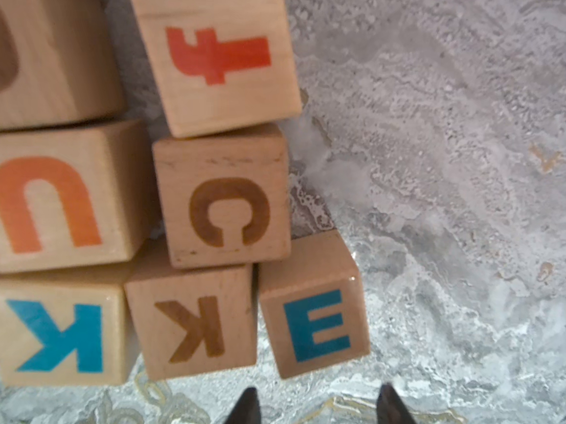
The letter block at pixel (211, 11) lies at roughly 66 mm from the camera.
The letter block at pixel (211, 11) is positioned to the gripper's left.
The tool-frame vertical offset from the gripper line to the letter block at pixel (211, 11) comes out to 92 mm up.
